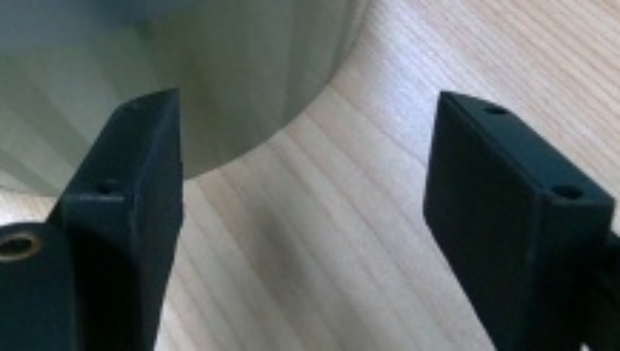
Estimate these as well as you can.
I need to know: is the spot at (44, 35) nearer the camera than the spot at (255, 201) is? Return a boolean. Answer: True
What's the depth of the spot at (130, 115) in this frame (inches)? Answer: Approximately 3.6 inches.
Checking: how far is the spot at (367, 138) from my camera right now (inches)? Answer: Approximately 6.6 inches.
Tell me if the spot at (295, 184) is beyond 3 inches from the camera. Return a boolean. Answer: True
